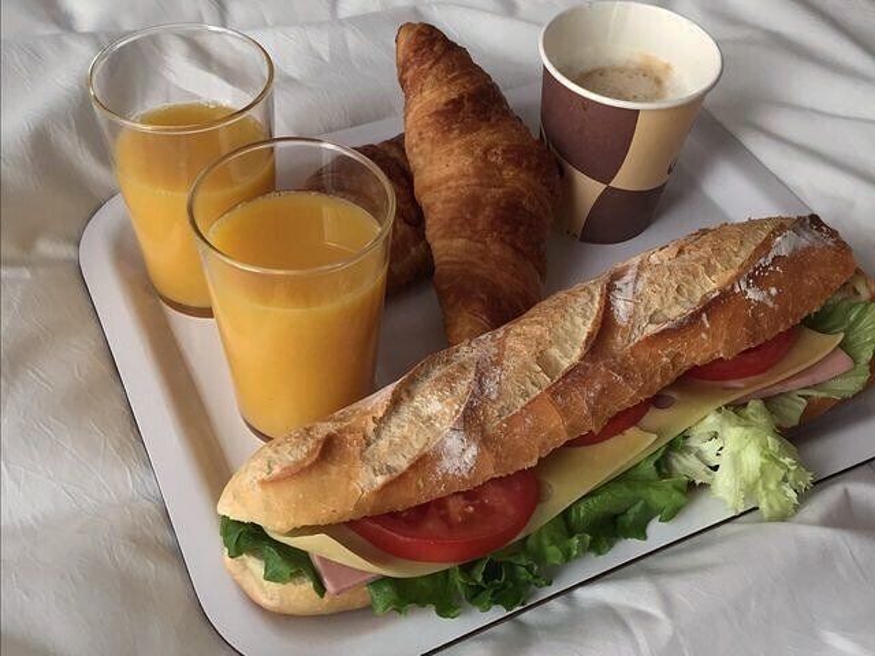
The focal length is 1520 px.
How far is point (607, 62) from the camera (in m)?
0.690
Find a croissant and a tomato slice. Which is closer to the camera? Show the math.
Croissant: at (473, 185), depth ~ 65.3 cm
Tomato slice: at (455, 522), depth ~ 53.8 cm
Compare the depths: 53.8 < 65.3
Answer: tomato slice
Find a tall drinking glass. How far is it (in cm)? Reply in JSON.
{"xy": [295, 275], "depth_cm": 52.7}
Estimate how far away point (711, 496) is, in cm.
57.7
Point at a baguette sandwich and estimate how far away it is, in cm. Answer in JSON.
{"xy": [562, 429], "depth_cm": 55.4}
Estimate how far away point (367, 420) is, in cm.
54.2
